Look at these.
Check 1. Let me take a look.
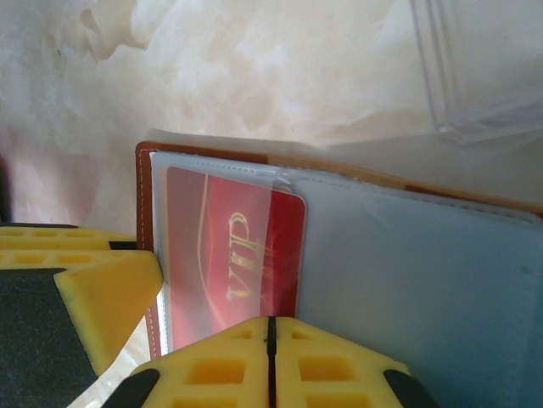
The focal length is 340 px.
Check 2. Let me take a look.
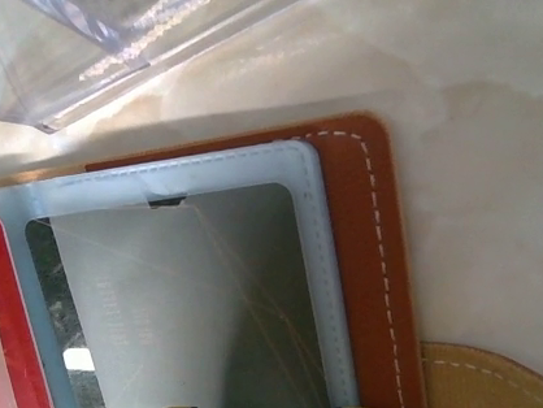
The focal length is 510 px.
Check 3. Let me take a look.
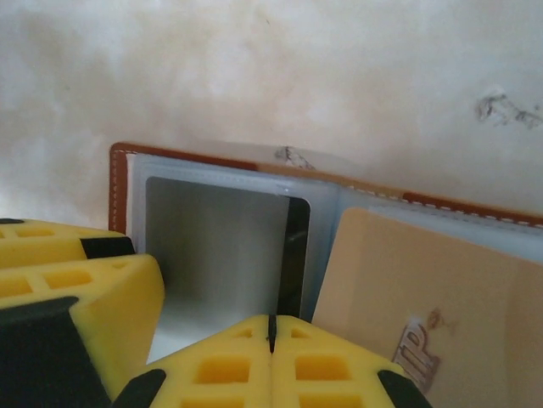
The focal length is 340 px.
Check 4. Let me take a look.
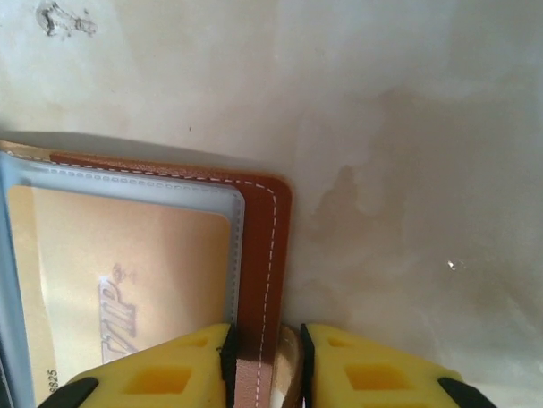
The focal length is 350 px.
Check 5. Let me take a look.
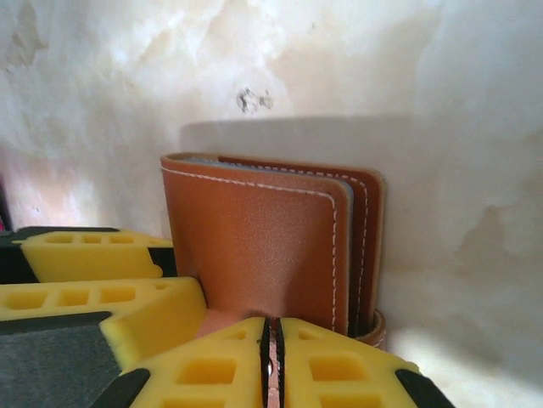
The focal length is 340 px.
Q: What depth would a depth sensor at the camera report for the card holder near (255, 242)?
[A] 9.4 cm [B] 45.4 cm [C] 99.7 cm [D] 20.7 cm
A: A
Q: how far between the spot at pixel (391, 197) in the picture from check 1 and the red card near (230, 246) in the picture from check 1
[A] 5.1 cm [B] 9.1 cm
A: A
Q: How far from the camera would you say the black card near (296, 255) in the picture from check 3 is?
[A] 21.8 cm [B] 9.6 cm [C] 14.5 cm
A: B
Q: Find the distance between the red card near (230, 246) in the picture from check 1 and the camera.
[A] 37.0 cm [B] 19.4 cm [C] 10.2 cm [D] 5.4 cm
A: C
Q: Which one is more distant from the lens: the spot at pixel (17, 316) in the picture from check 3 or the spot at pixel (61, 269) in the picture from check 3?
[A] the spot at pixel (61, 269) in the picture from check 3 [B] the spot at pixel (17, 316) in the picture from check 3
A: A
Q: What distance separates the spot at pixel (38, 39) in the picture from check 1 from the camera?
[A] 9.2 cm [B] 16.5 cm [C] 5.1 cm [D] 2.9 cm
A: B
